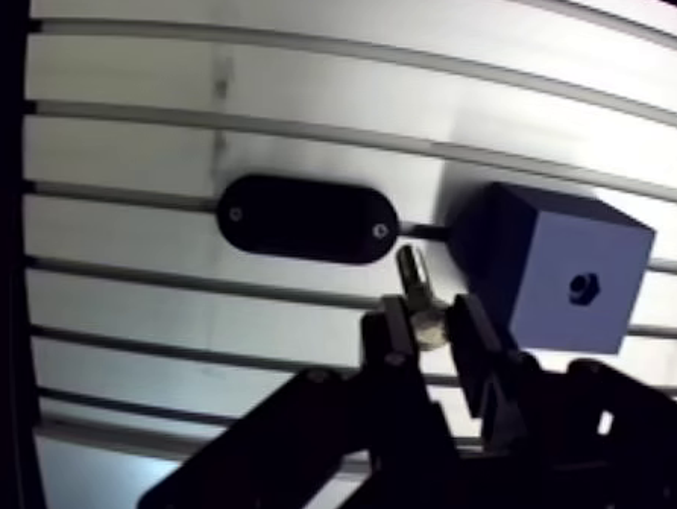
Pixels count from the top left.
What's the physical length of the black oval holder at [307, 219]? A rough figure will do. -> ~11 cm
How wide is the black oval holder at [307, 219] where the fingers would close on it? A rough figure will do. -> ~5 cm
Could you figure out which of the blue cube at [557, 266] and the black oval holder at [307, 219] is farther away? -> the black oval holder
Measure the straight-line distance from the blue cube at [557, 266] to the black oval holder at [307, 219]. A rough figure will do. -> ~14 cm
